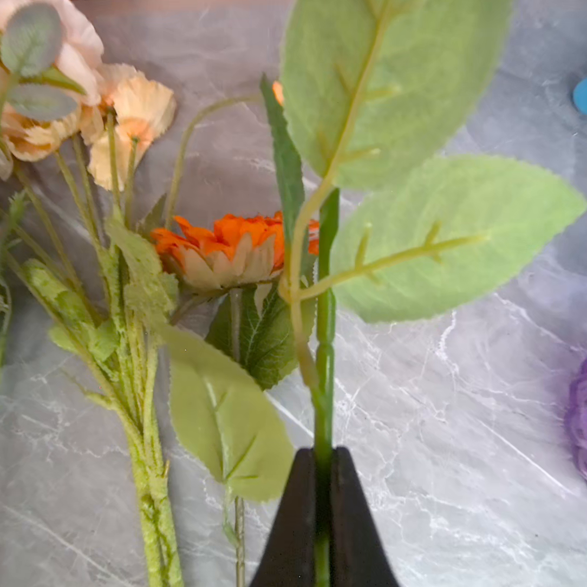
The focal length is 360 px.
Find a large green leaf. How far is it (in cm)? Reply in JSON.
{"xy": [399, 21], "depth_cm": 6.3}
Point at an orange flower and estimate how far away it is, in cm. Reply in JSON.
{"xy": [229, 256], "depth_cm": 16.9}
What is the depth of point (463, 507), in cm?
21.1
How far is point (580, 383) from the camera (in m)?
0.211
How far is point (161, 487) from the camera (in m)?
0.190
